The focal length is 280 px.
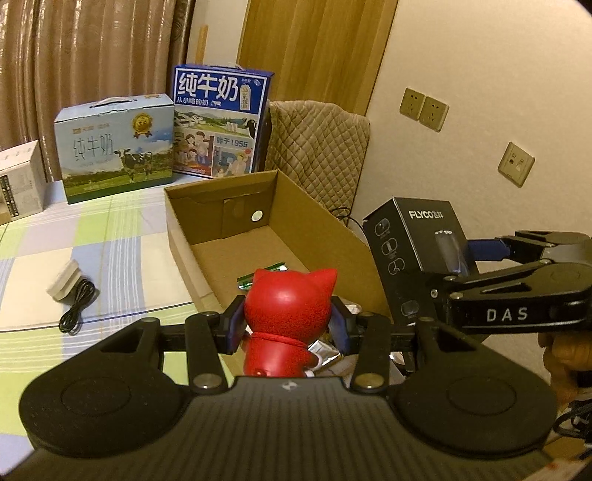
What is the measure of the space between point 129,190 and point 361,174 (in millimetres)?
784

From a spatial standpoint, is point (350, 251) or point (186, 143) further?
point (186, 143)

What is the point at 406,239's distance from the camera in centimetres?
18.4

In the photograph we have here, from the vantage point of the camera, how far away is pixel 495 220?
23.17 inches

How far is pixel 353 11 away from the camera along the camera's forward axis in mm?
615

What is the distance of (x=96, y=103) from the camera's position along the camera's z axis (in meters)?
0.456

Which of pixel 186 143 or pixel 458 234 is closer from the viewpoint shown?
pixel 458 234

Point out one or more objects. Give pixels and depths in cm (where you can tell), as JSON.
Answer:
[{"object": "coiled cable", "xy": [75, 303]}, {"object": "bench", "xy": [92, 236], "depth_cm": 43.6}, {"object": "open cardboard box", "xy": [296, 207], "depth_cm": 47.7}]

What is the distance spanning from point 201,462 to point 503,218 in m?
0.790

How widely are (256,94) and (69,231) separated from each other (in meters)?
0.487

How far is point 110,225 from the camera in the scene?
1.548ft

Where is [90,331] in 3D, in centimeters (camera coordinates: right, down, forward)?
(-28.4, 13.7, 30.2)

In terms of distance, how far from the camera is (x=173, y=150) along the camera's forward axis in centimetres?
62.6

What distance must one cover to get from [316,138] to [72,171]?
678mm

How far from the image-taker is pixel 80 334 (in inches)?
11.51

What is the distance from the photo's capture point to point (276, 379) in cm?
6.2

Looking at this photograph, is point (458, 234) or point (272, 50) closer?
point (458, 234)

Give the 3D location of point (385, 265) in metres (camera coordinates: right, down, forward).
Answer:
(0.072, 0.022, 0.197)
